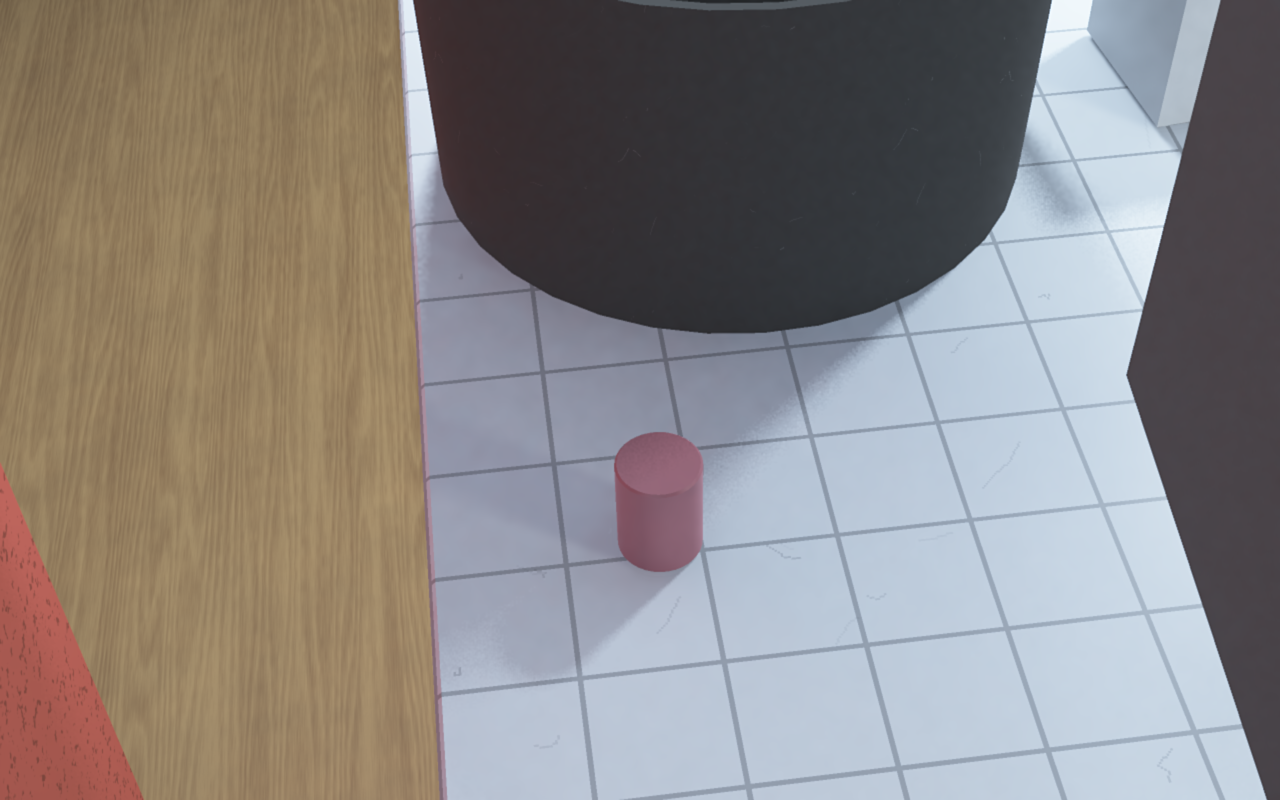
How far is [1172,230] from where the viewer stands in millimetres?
361

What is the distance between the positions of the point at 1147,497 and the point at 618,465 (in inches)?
5.76

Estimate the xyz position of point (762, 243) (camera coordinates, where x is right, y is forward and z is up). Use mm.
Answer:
(35, 495, 44)

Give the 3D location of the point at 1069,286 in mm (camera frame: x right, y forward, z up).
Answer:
(131, 533, 35)

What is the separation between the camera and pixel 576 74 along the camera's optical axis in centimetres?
46.4

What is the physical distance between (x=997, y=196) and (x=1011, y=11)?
77 mm

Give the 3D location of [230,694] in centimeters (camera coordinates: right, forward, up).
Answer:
(-30.4, 129.6, -21.9)

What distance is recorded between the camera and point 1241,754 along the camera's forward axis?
1.369 ft

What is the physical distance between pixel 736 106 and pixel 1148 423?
141mm

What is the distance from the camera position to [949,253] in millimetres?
532

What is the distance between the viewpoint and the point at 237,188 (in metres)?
1.711

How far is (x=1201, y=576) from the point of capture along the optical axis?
35.3 centimetres

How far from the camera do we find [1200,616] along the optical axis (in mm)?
446

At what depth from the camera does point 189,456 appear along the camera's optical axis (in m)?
1.464

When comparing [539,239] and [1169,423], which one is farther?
[539,239]

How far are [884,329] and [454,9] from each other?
0.514 ft

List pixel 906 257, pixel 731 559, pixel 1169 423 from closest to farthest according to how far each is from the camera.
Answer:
1. pixel 1169 423
2. pixel 731 559
3. pixel 906 257

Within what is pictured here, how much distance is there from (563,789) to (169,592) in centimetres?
101.3

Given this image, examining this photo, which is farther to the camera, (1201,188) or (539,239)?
(539,239)

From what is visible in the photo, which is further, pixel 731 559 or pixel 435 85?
pixel 435 85

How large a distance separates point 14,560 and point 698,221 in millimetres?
547

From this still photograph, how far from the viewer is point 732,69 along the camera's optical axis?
17.75 inches

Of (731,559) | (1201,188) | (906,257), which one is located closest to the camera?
(1201,188)
